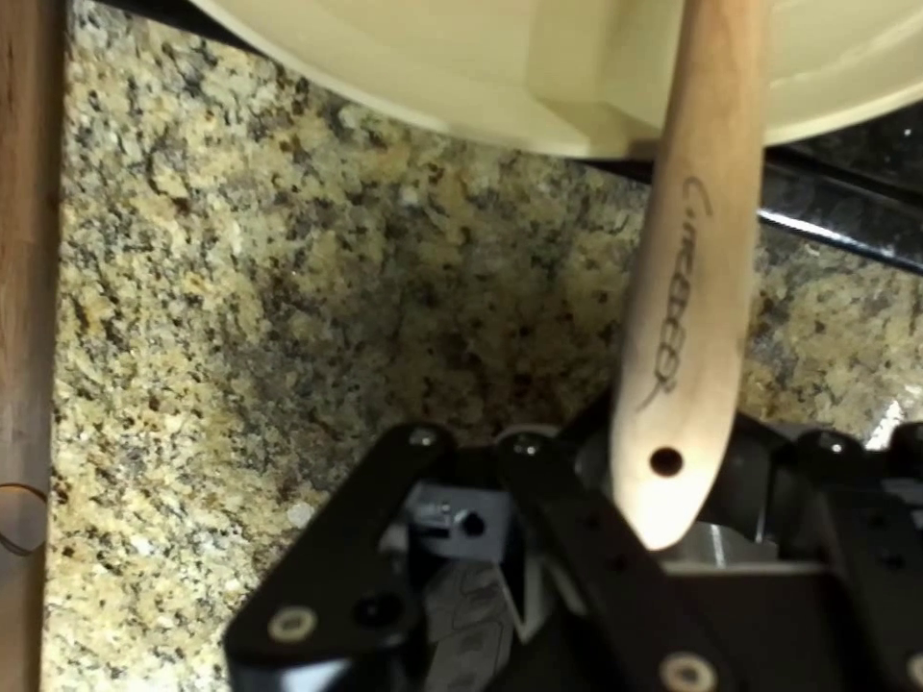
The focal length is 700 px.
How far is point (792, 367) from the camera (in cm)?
29.1
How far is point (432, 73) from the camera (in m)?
0.165
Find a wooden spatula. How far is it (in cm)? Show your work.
Location: (690, 291)
Endpoints: (637, 264), (753, 280)
Size in pixels = sqrt((753 - 637)^2 + (280 - 264)^2) = 117 px
Physical size ≈ 2.0 cm
Distance from the camera = focal length * physical size / size in pixels = 700 * 2.0 / 117 = 12.0 cm
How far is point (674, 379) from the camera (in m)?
0.124
